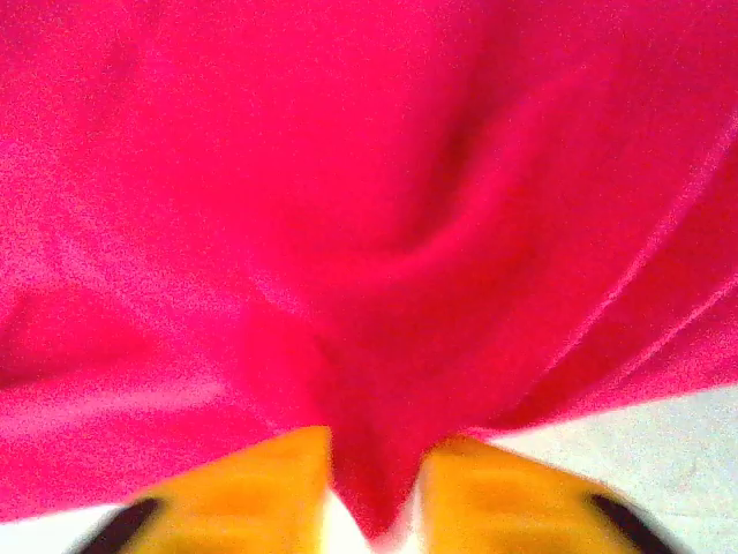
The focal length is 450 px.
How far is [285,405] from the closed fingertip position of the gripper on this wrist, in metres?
0.04

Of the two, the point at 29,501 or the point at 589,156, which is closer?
the point at 589,156

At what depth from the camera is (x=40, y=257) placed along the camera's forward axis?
13.9 cm

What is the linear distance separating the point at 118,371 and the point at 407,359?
0.09 meters

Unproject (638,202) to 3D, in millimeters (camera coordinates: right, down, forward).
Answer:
(63, -18, 104)

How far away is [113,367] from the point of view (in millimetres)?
144

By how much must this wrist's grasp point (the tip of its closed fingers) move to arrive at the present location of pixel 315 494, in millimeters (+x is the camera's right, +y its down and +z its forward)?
(-10, 4, -11)

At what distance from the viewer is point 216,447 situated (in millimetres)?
149

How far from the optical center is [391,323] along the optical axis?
0.400ft

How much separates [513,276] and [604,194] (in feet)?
0.09

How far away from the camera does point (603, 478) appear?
129mm

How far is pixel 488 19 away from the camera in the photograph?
0.321 feet

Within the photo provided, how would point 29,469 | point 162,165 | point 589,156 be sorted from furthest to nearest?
point 29,469 → point 162,165 → point 589,156

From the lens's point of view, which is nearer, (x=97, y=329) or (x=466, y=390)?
(x=466, y=390)

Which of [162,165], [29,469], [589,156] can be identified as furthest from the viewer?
[29,469]

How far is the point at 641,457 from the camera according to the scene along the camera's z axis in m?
0.12

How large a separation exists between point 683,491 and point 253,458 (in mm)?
122

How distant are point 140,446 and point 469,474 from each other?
0.13 metres

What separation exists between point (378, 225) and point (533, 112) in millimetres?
45

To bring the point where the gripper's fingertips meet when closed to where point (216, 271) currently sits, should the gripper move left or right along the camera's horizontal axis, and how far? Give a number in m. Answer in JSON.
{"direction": "left", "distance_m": 0.043}

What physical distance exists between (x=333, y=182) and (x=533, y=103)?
5.1cm

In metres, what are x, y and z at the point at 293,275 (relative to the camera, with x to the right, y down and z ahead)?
(-0.019, -0.001, 0.124)

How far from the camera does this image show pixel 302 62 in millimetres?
110

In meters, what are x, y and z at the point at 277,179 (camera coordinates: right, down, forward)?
(-0.023, -0.026, 0.120)

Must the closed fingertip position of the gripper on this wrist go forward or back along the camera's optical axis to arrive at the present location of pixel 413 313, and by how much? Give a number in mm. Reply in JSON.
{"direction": "forward", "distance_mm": 27}

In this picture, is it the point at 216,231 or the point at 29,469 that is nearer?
the point at 216,231

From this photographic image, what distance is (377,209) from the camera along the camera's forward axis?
115mm
